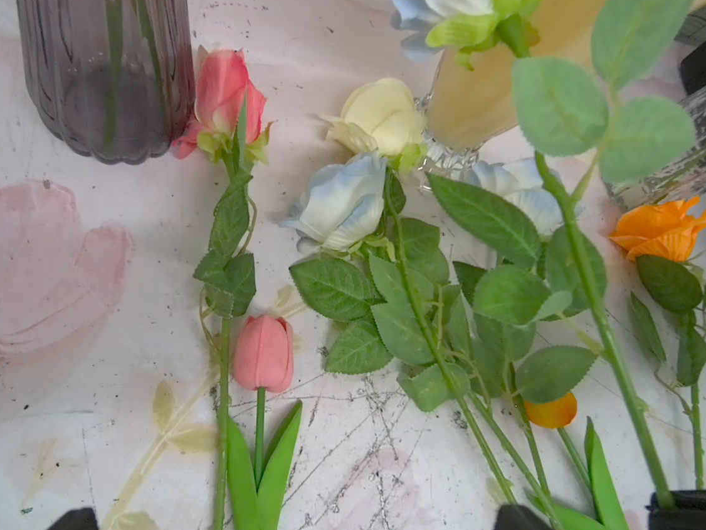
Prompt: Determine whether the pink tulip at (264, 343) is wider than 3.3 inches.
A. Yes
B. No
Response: B. No

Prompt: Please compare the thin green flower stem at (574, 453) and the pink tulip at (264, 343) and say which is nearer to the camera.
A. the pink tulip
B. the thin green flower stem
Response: A. the pink tulip

